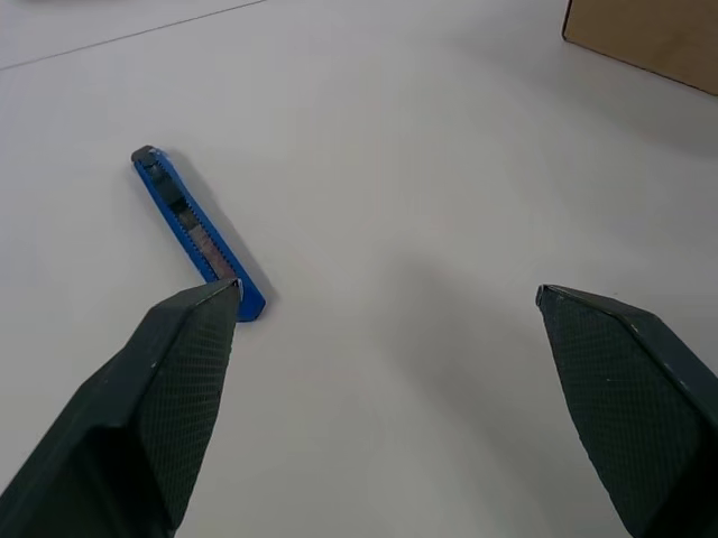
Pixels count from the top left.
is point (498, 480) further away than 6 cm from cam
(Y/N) Y
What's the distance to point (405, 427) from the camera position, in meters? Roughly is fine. Close to 0.13 m.
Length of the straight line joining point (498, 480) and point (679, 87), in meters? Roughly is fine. They're about 0.21 m apart.
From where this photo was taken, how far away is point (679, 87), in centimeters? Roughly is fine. Approximately 21 cm.
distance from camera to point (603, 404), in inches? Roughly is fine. The depth is 3 in.
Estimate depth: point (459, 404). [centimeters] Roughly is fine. 13 cm.
